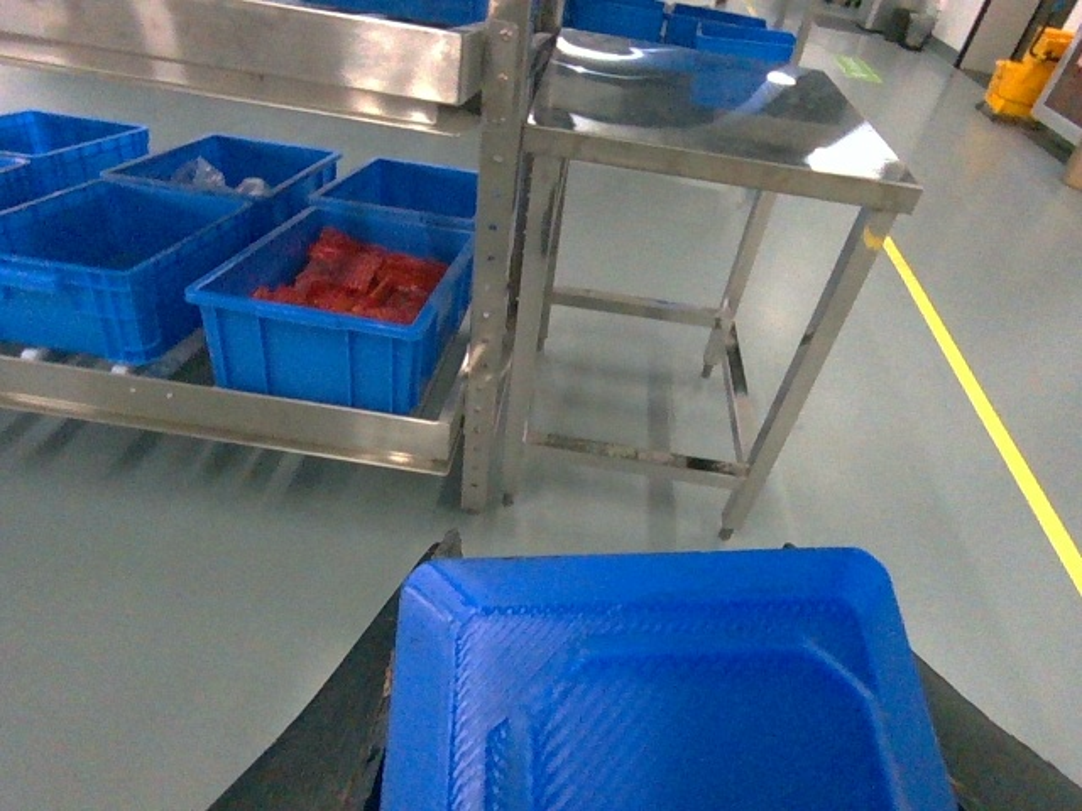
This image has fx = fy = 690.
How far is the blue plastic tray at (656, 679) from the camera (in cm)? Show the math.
Physical size ~ 4.9 cm
Endpoints: (396, 679), (918, 679)
Size in the image = 918 - 396 = 522 px
Depth = focal length * physical size / size in the image = 690 * 4.9 / 522 = 6.5 cm
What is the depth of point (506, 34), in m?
0.805
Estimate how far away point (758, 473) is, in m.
1.297
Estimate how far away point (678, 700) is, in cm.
6.1
